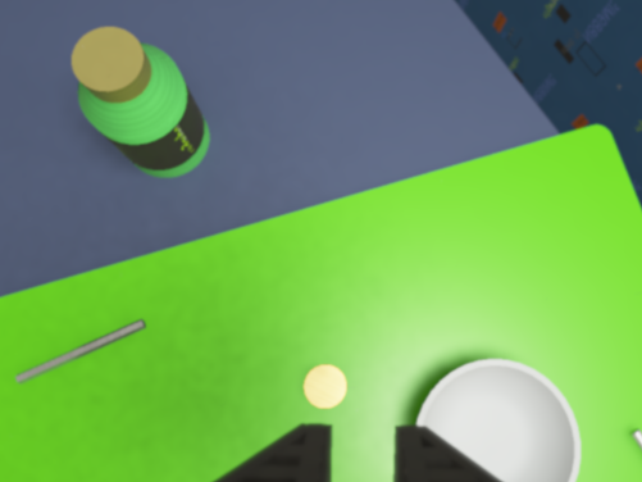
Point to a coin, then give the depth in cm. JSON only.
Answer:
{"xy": [324, 386], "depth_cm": 33.7}

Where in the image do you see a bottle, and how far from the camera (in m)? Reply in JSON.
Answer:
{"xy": [140, 101], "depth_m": 0.282}

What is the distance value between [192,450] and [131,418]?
1.46 inches

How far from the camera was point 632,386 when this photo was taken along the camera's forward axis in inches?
13.23

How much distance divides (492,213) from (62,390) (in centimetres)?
25.8

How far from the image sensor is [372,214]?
355 millimetres

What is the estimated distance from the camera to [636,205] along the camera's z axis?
0.35 metres

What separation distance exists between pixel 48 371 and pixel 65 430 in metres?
0.03

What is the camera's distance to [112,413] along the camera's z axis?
338 millimetres

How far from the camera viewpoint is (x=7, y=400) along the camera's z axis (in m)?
0.34

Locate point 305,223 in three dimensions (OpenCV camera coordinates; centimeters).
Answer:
(-0.8, -1.0, 35.5)

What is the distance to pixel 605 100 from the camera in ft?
2.62

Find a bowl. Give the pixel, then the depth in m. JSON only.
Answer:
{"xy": [509, 427], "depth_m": 0.329}

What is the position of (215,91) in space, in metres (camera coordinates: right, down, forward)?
(-0.063, -0.090, 0.372)

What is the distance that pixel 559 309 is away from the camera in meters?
0.34

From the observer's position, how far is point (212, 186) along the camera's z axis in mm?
362
